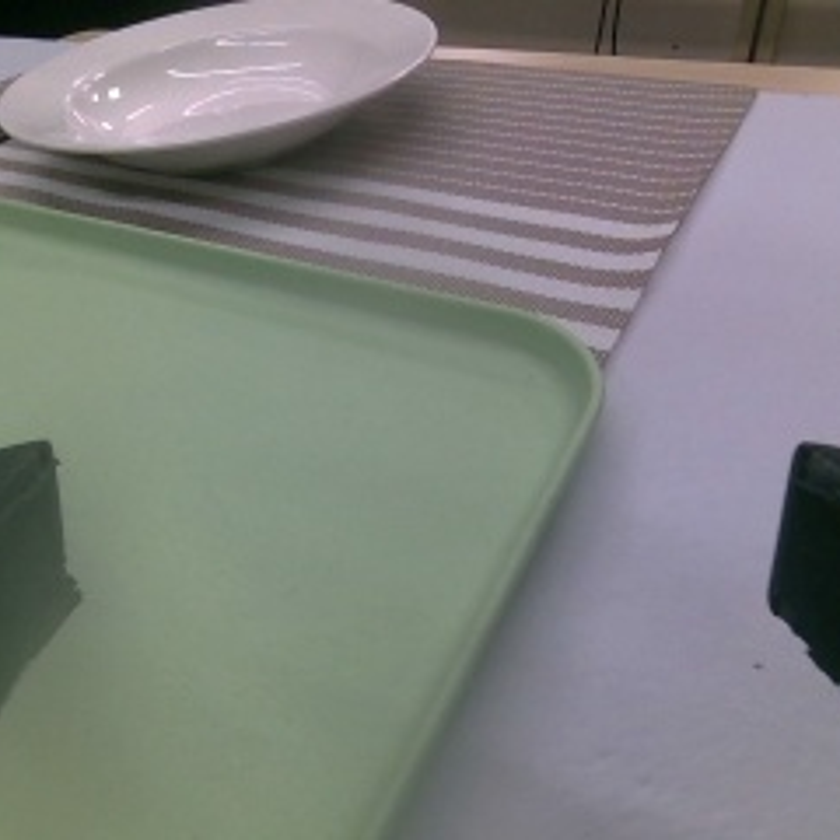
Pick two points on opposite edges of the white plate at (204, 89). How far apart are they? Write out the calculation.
Real size ~ 19.0 cm
Opposite edges: (2, 123), (427, 52)
Size in pixels = sqrt((427 - 2)**2 + (123 - 52)**2) = 431 px
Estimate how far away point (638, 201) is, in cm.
27.6
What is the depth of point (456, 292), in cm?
24.5
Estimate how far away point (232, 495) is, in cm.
18.8
